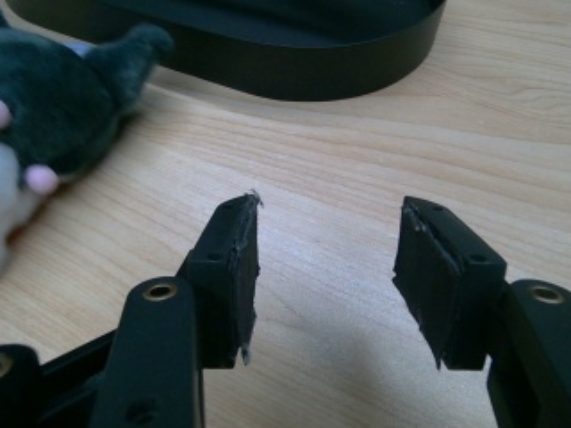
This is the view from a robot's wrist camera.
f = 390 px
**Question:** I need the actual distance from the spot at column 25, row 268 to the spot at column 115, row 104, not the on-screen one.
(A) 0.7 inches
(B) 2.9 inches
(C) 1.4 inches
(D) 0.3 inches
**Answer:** (B)

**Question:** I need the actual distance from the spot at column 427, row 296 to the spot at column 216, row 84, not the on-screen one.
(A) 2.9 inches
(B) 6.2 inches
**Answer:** (B)

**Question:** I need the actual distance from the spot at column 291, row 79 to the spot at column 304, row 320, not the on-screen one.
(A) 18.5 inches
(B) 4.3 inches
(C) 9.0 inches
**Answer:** (B)

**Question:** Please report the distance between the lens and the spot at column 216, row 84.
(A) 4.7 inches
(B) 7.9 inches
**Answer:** (B)

